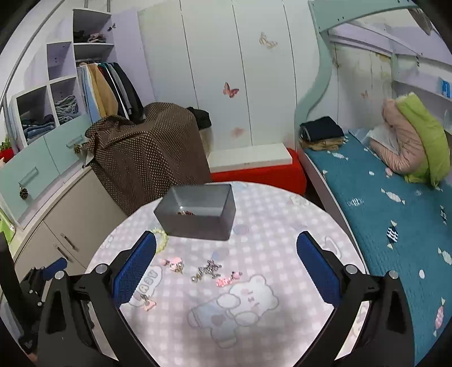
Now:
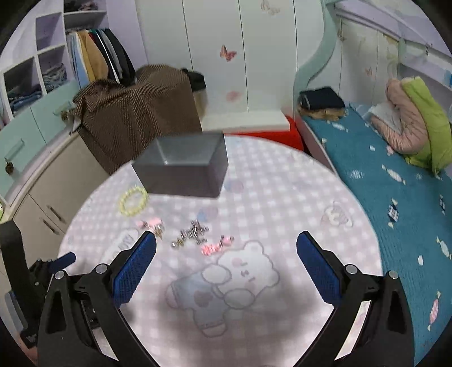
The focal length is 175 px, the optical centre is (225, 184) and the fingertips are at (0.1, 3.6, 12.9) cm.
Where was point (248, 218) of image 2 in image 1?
[253, 256]
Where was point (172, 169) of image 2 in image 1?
[189, 217]
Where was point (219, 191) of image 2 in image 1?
[228, 234]
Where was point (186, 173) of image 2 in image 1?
[202, 221]
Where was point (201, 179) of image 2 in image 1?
[214, 226]
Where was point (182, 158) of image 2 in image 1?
[197, 206]
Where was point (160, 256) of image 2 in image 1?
[182, 287]
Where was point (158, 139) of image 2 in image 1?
[173, 187]
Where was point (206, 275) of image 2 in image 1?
[220, 301]
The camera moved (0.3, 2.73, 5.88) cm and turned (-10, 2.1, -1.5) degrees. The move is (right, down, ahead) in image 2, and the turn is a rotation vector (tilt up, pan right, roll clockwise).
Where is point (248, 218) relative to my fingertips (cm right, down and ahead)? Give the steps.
In image 1: (253, 256)
Lens distortion: small
Without the rotation = (253, 256) rotated by (10, -2.1, 1.5) degrees = (244, 223)
Parallax in y = 223 − 218 = 5 px, too small to triangulate
Depth ≈ 23.9 cm
Right of the camera ≈ 3.1 cm
Down from the camera ≈ 4.8 cm
Offset = (right, down, depth) − fingertips = (3.1, 4.8, 23.9) − (0.1, 3.6, 12.9) = (3.0, 1.2, 11.0) cm
Would closing now pinch that exact spot? no
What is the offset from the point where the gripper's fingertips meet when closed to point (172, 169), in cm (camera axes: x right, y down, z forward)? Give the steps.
In image 1: (189, 217)
Lens distortion: too large to triangulate
Depth ≈ 24.7 cm
Right of the camera ≈ -7.8 cm
Down from the camera ≈ -2.1 cm
Offset = (right, down, depth) − fingertips = (-7.8, -2.1, 24.7) − (0.1, 3.6, 12.9) = (-7.9, -5.7, 11.8) cm
Would closing now pinch that exact spot? no
